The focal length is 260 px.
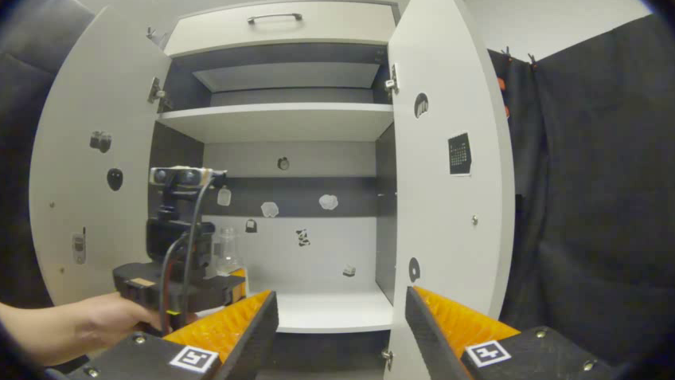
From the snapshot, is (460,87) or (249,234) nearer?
(460,87)

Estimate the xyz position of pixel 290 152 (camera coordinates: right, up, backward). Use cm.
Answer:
(-13.5, 12.1, -71.0)

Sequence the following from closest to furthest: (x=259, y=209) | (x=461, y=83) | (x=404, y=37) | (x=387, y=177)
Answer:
1. (x=461, y=83)
2. (x=404, y=37)
3. (x=387, y=177)
4. (x=259, y=209)

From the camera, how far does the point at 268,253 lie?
0.692 meters

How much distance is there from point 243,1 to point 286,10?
0.424ft

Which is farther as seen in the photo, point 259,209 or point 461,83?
point 259,209

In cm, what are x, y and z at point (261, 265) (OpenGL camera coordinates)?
(-22.0, -24.9, -68.7)

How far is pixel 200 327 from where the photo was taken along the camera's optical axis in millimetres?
91

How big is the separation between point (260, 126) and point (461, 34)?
454 millimetres

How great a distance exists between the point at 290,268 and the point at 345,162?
0.379 m

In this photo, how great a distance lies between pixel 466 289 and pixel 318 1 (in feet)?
2.164

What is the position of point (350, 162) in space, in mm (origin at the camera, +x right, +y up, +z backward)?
(37, 87, -718)

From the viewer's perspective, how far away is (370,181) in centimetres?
71.7

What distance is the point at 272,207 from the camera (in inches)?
27.55

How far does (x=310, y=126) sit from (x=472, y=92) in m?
0.406

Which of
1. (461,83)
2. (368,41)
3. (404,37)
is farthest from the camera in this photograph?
(368,41)

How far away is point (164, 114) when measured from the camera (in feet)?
1.344

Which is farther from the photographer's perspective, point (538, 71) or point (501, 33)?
point (501, 33)

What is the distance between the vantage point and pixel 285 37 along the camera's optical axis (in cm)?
41.5

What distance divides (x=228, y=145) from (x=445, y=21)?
0.653 metres

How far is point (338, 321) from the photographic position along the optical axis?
45.5 centimetres

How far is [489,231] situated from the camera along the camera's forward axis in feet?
0.585

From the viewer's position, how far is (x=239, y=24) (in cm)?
40.9
